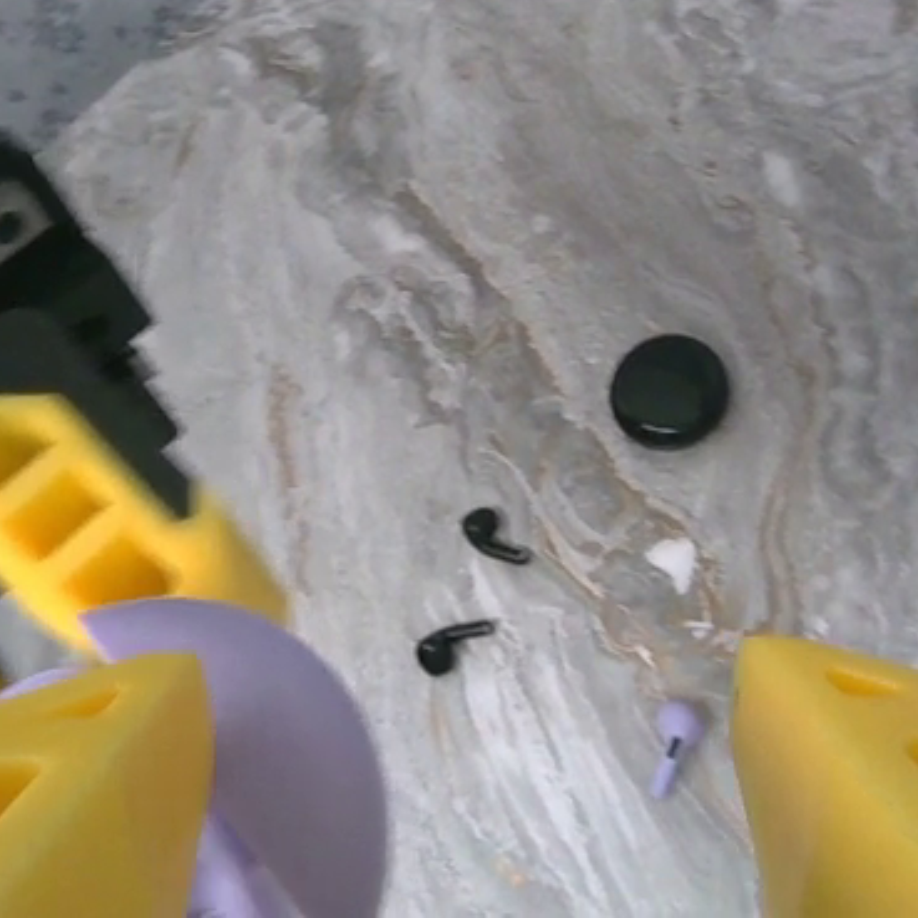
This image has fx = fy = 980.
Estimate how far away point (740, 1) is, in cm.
49.5
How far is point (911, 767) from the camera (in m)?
0.066
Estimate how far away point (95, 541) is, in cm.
12.6
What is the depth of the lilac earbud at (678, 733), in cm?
33.5
